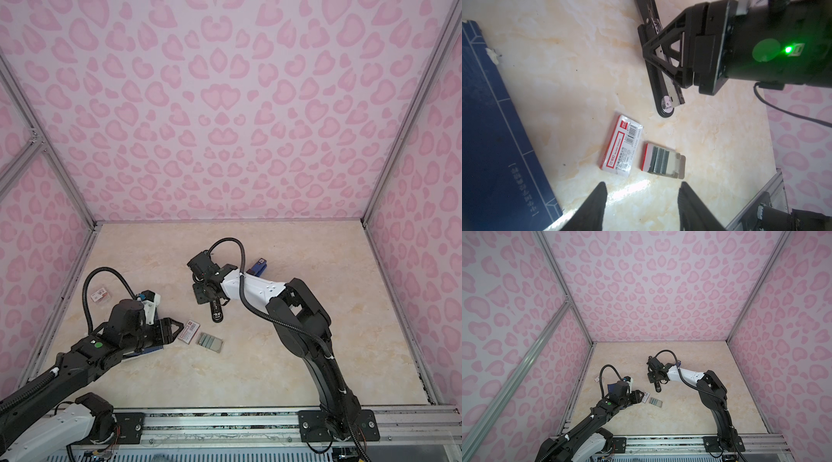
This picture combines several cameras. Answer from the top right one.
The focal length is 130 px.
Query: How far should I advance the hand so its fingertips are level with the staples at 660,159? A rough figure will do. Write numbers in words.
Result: nine centimetres
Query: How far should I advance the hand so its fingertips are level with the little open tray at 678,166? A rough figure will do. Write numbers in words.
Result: ten centimetres
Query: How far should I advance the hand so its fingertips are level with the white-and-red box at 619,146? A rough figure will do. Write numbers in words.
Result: seven centimetres
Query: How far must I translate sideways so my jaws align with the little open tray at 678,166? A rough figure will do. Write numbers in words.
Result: seven centimetres right
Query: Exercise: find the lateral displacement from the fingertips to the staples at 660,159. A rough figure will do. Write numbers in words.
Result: three centimetres right
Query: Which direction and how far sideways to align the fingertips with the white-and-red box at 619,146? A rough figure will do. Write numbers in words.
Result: three centimetres left
